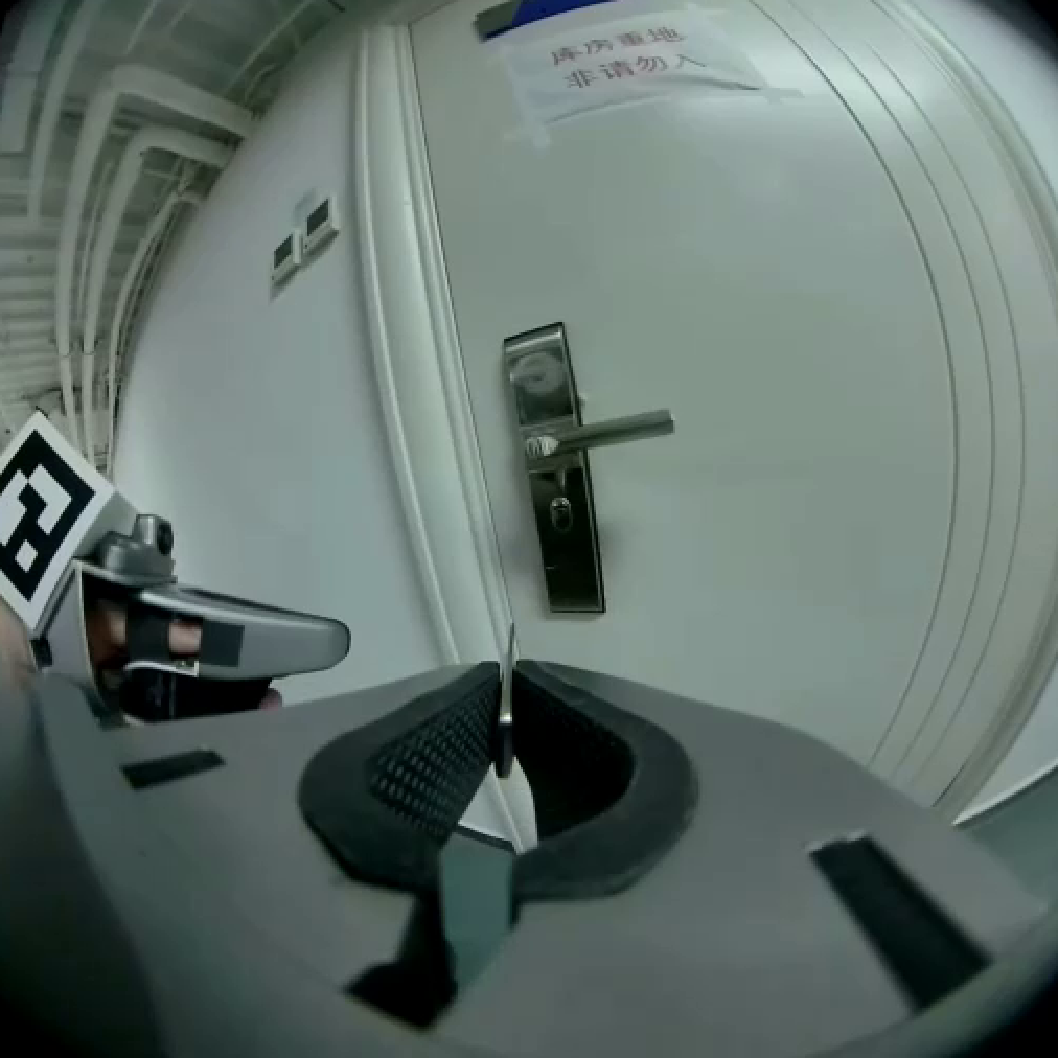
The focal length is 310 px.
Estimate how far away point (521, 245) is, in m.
0.295
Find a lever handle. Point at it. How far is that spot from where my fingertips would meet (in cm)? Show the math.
Where the fingertips would meet: pixel (493, 663), depth ≈ 10.7 cm
Lever handle: pixel (653, 423), depth ≈ 23.8 cm
Ahead = object depth - fingertip depth = 23.8 - 10.7 = 13.1 cm
Right of the fingertips ≈ 12.0 cm
Down from the fingertips ≈ -12.6 cm
Distance = √(ahead² + right² + down²) = √(13.1² + 12.0² + (-12.6)²) = 21.8 cm
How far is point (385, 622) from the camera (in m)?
0.516
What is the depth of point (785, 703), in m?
0.293
